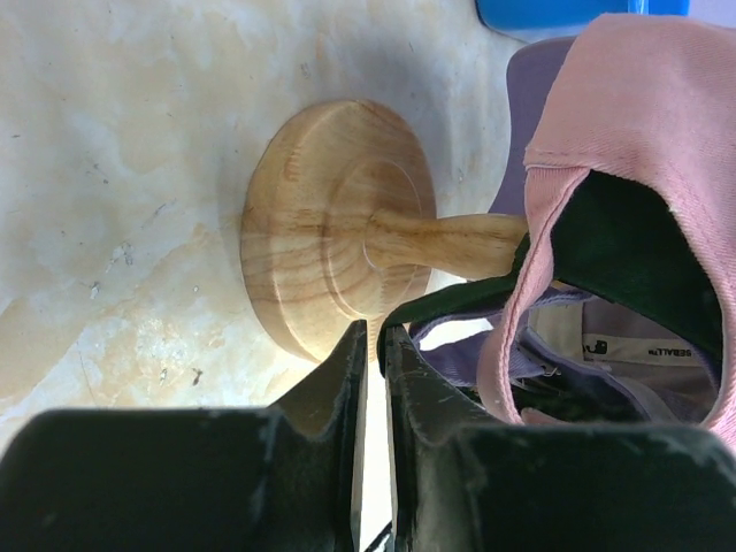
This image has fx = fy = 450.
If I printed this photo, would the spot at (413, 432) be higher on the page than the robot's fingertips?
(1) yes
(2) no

2

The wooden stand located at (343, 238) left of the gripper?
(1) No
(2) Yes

2

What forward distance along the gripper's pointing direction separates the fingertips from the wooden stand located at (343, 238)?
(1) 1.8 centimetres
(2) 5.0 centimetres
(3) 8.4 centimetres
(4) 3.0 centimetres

3

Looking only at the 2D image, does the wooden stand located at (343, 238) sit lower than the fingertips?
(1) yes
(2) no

2

